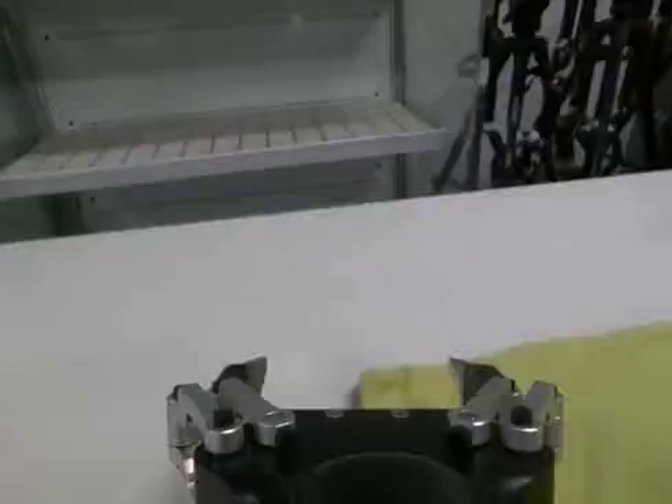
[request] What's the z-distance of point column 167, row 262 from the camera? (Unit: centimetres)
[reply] Somewhere near 39.5cm.
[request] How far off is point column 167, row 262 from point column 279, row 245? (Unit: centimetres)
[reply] roughly 9.9cm
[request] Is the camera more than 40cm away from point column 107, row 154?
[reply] Yep
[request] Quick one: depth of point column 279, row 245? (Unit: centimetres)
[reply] It's about 41.0cm away.
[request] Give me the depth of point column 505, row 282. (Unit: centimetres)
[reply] Estimated at 34.3cm.
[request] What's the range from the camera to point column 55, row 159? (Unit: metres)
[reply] Roughly 0.914m.
